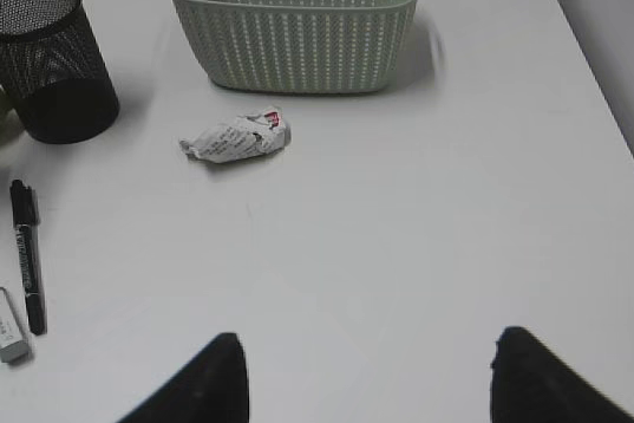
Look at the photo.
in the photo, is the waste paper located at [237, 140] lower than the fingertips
no
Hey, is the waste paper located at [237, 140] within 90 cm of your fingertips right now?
yes
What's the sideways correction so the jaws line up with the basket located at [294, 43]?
left 5.6 cm
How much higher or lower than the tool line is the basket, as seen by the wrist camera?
up 3.6 cm
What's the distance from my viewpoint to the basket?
46.4 cm
